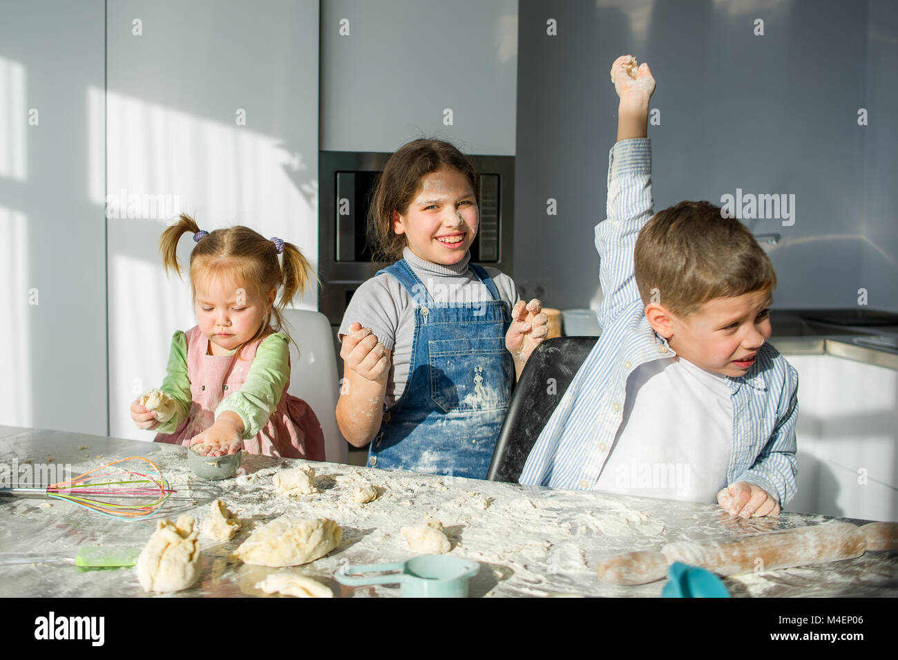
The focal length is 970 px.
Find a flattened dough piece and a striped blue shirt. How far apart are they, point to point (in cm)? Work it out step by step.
Flattened dough piece: at (289, 542), depth ~ 97.3 cm
Striped blue shirt: at (640, 345), depth ~ 130.8 cm
Difference across the image ~ 46.1 cm
Depth difference = 130.8 - 97.3 = 33.5 cm
Straight-line distance = sqrt(difference across the image**2 + depth difference**2) = sqrt(46.1**2 + 33.5**2) = 57.0 cm
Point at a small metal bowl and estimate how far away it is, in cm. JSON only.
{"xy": [213, 464], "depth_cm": 118.6}
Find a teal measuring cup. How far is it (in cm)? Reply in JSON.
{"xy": [416, 576], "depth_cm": 93.3}
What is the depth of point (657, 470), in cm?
130.5
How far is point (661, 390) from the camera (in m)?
1.325
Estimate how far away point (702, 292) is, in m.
1.208
